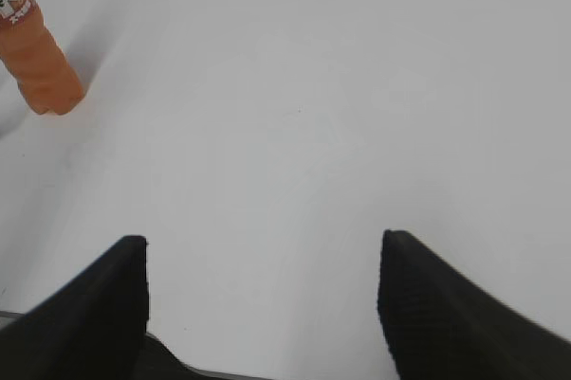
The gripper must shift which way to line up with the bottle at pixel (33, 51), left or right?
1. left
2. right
1
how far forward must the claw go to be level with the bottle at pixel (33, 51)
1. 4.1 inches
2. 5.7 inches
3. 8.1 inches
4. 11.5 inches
4
